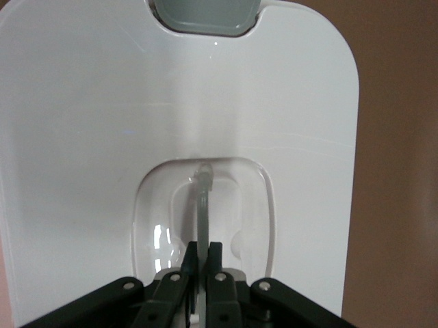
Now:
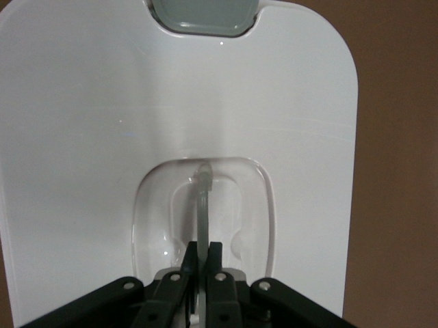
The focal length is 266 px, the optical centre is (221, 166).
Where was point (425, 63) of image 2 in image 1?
[411, 92]
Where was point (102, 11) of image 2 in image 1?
[84, 46]
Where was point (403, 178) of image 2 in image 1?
[384, 201]
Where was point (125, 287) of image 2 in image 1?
on the gripper
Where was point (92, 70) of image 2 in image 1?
[72, 98]
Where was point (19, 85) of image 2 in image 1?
[5, 109]
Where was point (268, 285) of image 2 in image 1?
on the gripper
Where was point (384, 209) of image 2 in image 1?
[364, 231]
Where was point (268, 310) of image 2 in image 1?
on the gripper
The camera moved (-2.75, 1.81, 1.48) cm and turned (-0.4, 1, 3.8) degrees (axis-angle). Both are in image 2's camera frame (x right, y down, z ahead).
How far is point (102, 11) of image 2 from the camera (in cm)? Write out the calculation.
Same point in image 1: (84, 46)
Lens distortion: small
Corrected for the turn = (84, 46) rotated by (0.4, -1, -3.8) degrees = (70, 52)
Disparity in y = 52 − 11 = 41 px
Pixels from centre = 52 − 166 = -114 px
Depth = (focal length × move down − pixels from centre × move ahead) / disparity = (266 × 1.81 − (-114) × 1.48) / 41 = (481.46 − (-168.72)) / 41 = 650.18 / 41 = 15.9 cm
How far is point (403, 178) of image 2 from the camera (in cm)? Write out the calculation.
Same point in image 1: (384, 201)
Lens distortion: small
Corrected for the turn = (384, 201) rotated by (0.4, -1, -3.8) degrees = (379, 188)
Disparity in x = 379 − 403 = -24 px
Pixels from centre = 379 − 221 = 158 px
Depth = (focal length × move right − pixels from centre × move ahead) / disparity = (266 × (-2.75) − 158 × 1.48) / (-24) = (-731.5 − 233.84) / (-24) = -965.34 / (-24) = 40.2 cm
